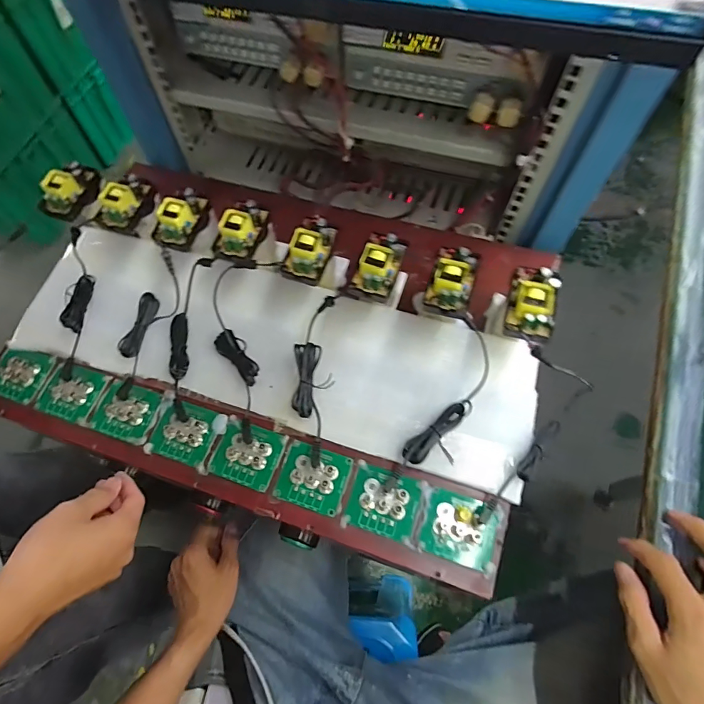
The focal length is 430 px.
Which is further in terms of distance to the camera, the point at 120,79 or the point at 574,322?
the point at 574,322

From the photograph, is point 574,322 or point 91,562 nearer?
point 91,562

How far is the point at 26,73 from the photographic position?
1.315 m

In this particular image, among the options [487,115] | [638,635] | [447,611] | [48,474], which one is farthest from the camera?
[447,611]

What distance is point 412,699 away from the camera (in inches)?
18.86

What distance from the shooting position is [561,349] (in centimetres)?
133.1

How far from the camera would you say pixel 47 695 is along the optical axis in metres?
0.388

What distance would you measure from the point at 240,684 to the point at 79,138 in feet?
5.755

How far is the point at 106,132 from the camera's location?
1.596 meters

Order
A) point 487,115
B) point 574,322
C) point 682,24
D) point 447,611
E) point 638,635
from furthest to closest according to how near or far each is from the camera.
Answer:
point 574,322
point 447,611
point 487,115
point 638,635
point 682,24

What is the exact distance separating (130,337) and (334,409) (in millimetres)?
242

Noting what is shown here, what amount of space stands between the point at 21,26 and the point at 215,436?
5.065ft

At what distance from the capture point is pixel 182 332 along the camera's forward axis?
0.481 metres

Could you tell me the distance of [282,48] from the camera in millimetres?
560

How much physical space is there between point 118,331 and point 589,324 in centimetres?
133.8

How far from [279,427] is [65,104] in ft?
5.252

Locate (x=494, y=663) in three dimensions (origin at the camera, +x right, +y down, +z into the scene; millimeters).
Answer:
(173, 387, 504)

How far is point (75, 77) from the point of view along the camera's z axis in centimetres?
145.5

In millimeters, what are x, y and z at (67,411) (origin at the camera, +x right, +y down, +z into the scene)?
(-317, 69, 449)

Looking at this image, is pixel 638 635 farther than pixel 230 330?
No

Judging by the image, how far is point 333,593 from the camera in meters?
0.558

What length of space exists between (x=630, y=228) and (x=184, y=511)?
157.7 cm

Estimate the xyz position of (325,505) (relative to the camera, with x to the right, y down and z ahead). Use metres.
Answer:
(-0.028, 0.154, 0.408)
